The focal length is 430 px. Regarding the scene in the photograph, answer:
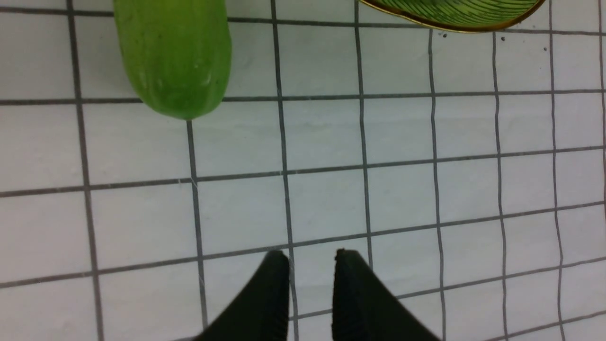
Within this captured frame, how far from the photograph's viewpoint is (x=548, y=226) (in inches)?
11.73

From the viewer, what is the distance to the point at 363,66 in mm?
246

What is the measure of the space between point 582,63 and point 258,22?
0.238 meters

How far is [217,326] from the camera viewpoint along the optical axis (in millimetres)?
78

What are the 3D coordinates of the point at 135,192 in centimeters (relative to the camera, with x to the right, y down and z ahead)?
(-8.1, 0.8, 20.7)

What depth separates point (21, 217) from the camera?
0.627 ft

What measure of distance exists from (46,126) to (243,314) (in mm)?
160

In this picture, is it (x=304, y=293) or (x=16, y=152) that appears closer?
(x=16, y=152)

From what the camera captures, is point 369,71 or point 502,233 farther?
point 502,233

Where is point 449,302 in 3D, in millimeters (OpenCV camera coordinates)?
(91, 80, 271)

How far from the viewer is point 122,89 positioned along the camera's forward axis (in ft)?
0.667

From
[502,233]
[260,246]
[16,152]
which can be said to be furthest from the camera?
[502,233]

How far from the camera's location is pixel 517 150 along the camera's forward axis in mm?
286

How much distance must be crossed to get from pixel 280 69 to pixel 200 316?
13.5 cm

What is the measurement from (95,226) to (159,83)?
7.8 cm

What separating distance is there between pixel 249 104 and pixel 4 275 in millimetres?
137

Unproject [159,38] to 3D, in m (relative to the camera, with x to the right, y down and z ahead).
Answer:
(-0.056, -0.054, 0.167)

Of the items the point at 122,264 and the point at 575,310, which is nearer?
the point at 122,264

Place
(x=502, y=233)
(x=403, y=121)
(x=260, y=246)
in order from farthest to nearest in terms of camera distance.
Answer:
1. (x=502, y=233)
2. (x=403, y=121)
3. (x=260, y=246)

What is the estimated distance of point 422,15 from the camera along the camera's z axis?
230 millimetres

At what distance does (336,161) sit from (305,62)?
0.188 feet

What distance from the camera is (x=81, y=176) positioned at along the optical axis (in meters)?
0.199

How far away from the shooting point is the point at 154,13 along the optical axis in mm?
166
